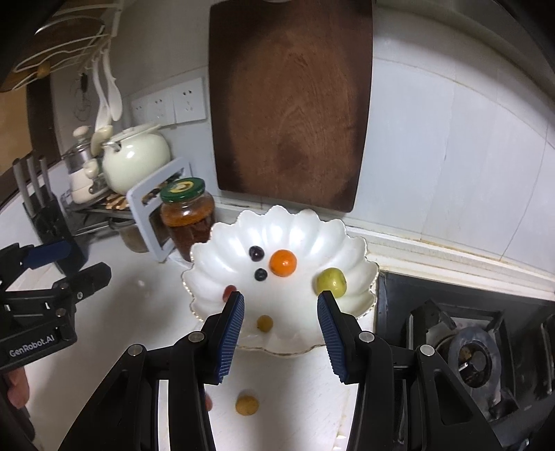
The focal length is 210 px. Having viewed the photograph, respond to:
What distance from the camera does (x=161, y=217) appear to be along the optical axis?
0.335 m

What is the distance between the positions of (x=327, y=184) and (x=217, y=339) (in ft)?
1.003

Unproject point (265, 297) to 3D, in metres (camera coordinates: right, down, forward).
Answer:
(-0.022, 0.092, 0.324)

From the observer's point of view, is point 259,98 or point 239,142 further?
point 239,142

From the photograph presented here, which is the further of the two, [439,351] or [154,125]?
[154,125]

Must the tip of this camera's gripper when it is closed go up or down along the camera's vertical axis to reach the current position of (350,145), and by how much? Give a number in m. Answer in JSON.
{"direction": "up", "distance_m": 0.173}

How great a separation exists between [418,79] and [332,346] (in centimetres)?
35.8

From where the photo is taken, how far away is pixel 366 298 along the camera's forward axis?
26.3 cm

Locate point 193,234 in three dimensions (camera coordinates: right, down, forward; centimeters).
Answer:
(-14.8, -0.7, 34.5)

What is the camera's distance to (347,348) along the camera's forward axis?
0.232 feet

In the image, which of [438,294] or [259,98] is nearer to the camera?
[259,98]

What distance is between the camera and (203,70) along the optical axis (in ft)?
0.957

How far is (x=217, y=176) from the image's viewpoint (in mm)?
402

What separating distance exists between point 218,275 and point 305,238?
0.174 metres

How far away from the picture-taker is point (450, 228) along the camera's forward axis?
1.057ft

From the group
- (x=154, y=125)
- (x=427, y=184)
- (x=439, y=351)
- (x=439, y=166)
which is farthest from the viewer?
(x=154, y=125)

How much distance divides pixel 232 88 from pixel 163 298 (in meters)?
0.377

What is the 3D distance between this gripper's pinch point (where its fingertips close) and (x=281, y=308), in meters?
0.191

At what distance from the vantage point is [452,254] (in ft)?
1.097

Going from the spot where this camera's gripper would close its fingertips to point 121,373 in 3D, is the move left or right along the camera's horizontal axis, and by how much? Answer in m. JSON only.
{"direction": "left", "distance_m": 0.058}

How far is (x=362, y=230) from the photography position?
398 mm

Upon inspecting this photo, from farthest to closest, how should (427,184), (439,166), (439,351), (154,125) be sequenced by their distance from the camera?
(154,125) > (427,184) > (439,166) > (439,351)

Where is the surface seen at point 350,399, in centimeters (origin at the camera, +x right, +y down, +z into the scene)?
(8.7, 20.0, 20.0)

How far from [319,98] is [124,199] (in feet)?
1.321

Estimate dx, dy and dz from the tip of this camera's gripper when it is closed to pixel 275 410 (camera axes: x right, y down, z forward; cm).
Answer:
(-0.7, 16.9, 6.6)

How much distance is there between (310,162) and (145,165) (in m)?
0.306

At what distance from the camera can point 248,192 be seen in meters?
0.399
